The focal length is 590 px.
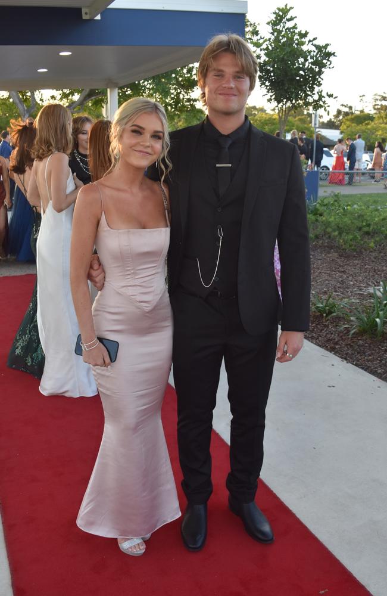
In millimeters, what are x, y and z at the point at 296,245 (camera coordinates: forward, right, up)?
(2660, 465, 236)

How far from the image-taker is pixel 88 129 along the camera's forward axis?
5.81m

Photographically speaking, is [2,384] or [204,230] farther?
[2,384]

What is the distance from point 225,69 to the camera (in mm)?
2512

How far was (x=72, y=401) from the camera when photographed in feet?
15.1

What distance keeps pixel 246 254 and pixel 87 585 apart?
5.29 ft

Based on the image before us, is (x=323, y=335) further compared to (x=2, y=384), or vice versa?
(x=323, y=335)

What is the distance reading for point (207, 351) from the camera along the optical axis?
2.75 metres

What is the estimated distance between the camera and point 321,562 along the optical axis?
8.91ft

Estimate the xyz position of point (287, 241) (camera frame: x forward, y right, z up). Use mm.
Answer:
(2672, 429, 256)

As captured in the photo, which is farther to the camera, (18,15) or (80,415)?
(18,15)

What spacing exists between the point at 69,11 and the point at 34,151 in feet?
12.0

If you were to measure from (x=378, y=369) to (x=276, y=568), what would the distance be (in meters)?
2.78

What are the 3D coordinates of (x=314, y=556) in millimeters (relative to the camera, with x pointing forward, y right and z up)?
(2758, 569, -1212)

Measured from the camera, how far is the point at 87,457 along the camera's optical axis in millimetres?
3682

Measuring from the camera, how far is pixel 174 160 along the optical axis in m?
2.66

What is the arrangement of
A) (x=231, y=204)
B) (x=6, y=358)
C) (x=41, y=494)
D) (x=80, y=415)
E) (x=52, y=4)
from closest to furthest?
(x=231, y=204)
(x=41, y=494)
(x=80, y=415)
(x=6, y=358)
(x=52, y=4)

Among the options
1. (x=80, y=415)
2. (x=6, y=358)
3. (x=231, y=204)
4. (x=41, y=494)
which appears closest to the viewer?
(x=231, y=204)

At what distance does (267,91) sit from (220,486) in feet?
44.0

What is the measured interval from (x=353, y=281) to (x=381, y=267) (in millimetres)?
926

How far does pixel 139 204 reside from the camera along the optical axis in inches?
101

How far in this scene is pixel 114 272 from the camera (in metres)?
2.56

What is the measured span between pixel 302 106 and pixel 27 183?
39.4ft
